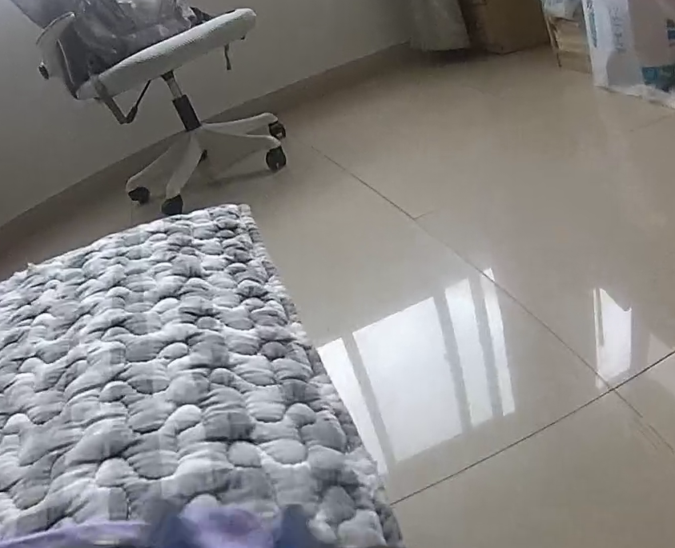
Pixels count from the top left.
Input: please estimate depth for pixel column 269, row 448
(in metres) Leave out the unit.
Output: 0.2
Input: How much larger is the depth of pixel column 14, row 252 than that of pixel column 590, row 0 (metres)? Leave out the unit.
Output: 0.6
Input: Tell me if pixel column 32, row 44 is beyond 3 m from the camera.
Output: no
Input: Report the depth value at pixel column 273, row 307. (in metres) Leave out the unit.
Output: 0.3
